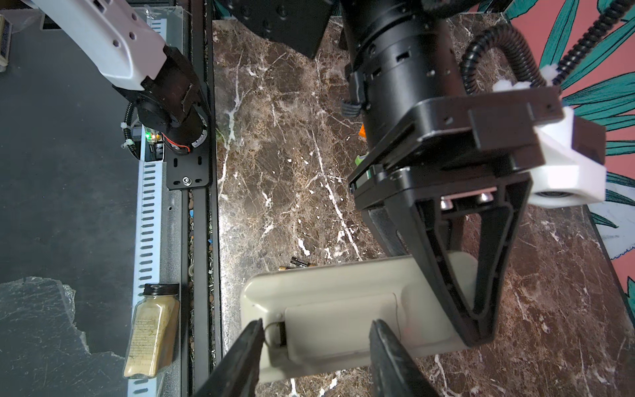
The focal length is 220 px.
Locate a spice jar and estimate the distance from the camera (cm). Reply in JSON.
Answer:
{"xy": [153, 330], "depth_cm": 29.0}

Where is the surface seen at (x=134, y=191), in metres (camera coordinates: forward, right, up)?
(0.374, -0.305, 0.023)

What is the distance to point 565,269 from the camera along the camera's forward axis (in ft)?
1.348

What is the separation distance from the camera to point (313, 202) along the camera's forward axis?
39.9 centimetres

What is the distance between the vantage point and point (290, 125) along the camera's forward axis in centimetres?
43.2

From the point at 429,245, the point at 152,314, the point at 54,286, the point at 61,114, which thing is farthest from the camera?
the point at 61,114

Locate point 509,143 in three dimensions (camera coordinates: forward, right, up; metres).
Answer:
(0.085, 0.074, 0.023)

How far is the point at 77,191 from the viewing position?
365mm

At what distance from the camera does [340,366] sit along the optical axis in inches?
4.21

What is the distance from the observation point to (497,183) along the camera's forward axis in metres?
0.102

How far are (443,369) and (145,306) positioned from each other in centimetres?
44.9

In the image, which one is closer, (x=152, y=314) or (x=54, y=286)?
(x=152, y=314)

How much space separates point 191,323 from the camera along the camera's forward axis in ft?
1.114

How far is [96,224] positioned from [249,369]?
432mm

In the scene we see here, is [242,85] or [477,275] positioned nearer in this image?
[477,275]

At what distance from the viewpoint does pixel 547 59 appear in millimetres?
514

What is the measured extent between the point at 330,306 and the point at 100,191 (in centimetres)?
45.3

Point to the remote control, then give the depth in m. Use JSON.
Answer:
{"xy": [343, 298], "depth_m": 0.109}

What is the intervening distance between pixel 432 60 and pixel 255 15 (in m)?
0.096

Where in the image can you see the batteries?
(298, 264)
